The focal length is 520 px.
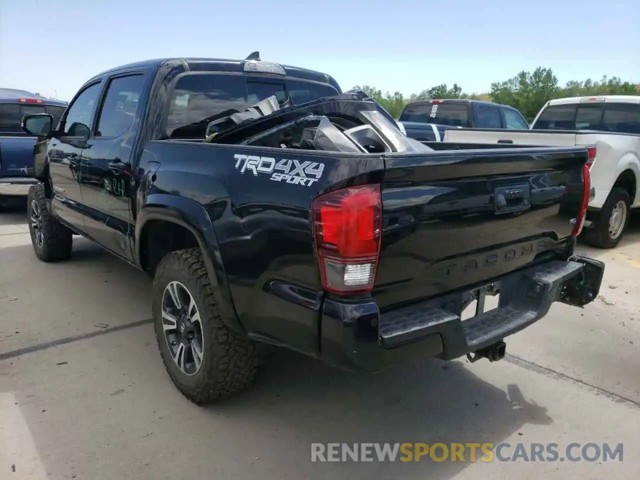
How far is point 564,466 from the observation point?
8.41 ft

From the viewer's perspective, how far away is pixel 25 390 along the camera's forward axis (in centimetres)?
316

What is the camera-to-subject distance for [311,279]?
7.11ft

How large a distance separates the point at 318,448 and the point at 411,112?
9766 mm

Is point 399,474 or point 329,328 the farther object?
point 399,474

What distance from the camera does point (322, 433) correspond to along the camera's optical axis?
2809mm

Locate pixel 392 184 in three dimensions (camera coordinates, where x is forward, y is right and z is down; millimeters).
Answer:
(2107, 295, -225)

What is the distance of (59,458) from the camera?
100 inches

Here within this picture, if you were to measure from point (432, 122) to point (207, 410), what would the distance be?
29.9 feet

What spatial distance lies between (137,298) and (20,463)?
2368 millimetres

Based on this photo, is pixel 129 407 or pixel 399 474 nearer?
pixel 399 474

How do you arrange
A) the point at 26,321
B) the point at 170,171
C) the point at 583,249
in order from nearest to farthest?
1. the point at 170,171
2. the point at 26,321
3. the point at 583,249

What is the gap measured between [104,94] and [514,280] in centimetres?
344

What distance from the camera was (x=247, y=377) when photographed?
9.46 feet

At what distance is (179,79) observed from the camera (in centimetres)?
346

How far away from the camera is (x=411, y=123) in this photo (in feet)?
33.8

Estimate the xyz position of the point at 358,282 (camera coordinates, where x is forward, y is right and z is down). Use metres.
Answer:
(2.09, 0.16, 0.17)

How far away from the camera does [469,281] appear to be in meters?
2.61

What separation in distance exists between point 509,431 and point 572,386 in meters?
0.77

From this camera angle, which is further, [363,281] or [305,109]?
[305,109]

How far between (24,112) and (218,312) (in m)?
8.08

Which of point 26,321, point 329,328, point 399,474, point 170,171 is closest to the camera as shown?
point 329,328

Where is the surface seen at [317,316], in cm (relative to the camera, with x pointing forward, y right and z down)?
(214, -1, 32)
